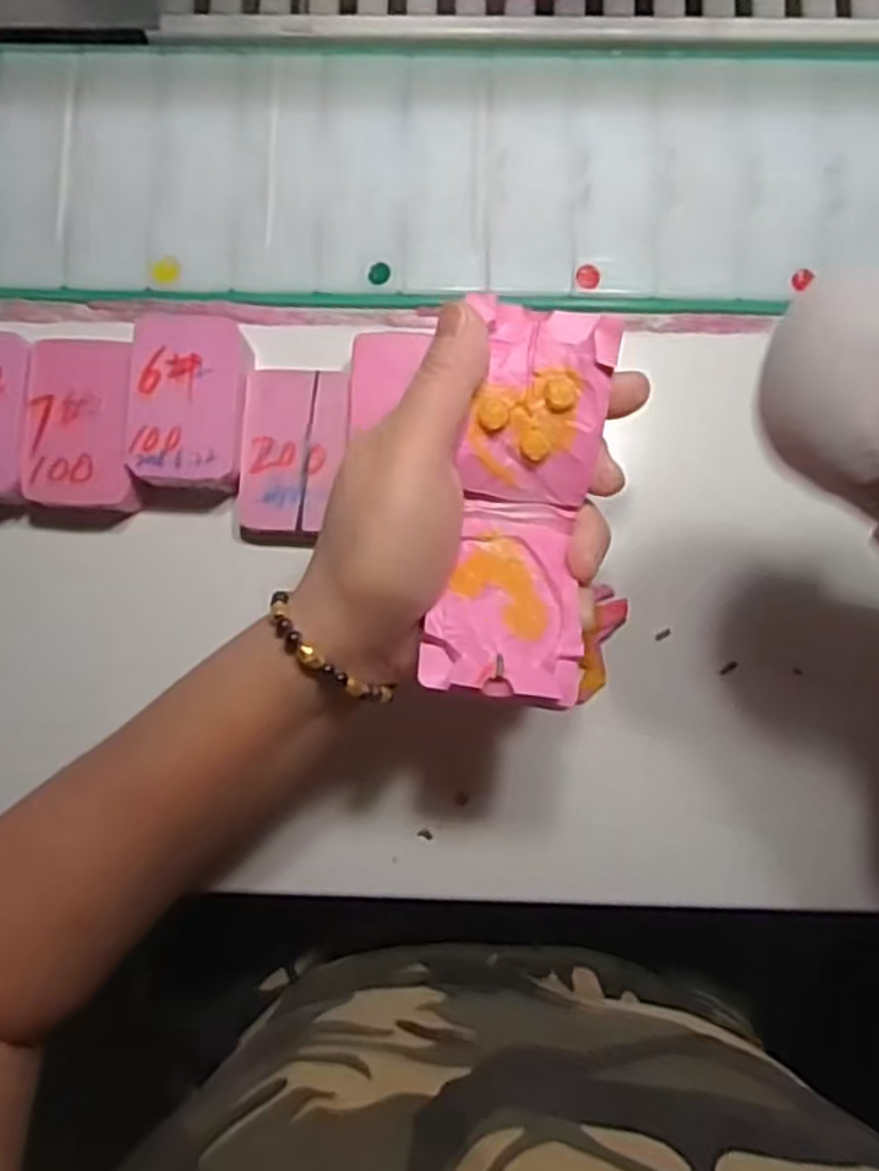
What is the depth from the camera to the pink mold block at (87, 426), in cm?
36.0
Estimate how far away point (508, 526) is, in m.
0.267
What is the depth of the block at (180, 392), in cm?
35.8
